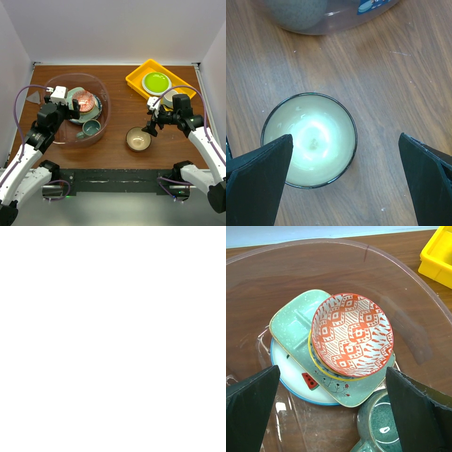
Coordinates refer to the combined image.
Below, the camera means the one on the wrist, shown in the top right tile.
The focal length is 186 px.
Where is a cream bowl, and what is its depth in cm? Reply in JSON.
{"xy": [309, 140], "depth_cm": 30.6}
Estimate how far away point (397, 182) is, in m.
0.31
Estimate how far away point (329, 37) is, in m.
0.34
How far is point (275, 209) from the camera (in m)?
0.11
